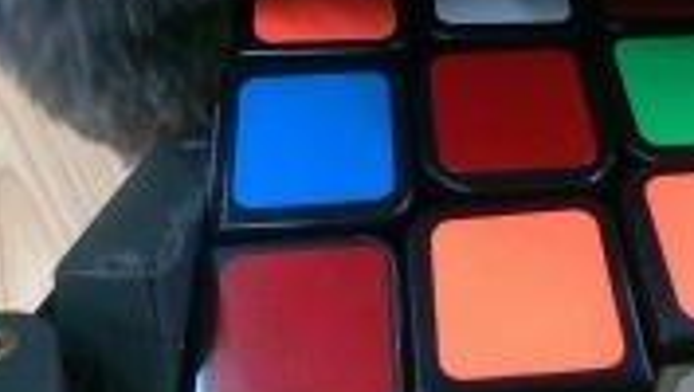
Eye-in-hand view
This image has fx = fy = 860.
The distance from point column 507, row 72 to the puzzle cube at column 515, row 248 is 19 mm.
Looking through the camera, the puzzle cube at column 515, row 248 is about 75 mm away.
Point column 362, row 49 is at a depth of 88 mm.
Relative to point column 507, row 72, point column 1, row 111 is further back by 187 mm.
